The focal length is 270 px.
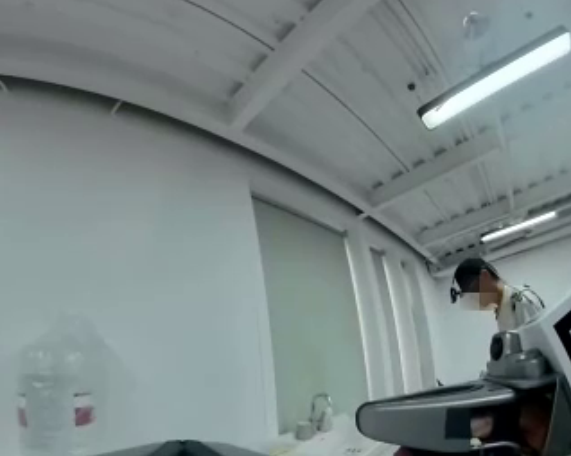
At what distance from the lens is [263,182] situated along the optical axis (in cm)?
219.0

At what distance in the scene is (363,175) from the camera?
2933 millimetres

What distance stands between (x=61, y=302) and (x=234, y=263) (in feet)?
3.078

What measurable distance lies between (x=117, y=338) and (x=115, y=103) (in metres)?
1.438

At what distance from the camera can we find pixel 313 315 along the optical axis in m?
2.125

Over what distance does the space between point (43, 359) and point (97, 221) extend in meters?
0.708

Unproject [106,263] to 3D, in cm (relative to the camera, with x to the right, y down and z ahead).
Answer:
(-73.5, 11.3, 97.3)

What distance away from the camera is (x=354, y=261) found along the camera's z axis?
3.074 meters

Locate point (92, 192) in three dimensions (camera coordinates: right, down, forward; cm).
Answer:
(-86.2, -21.8, 108.3)

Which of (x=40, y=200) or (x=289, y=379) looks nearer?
(x=40, y=200)

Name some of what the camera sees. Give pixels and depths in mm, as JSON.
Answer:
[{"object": "bottle", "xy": [49, 395], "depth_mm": 432}]

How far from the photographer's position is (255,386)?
4.087 feet

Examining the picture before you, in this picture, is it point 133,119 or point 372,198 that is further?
point 372,198

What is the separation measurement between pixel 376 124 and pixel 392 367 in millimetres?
2431

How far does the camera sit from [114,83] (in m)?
1.326

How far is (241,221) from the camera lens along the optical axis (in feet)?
5.690

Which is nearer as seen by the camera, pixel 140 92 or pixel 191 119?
pixel 140 92

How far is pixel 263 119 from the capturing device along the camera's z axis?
208.7cm
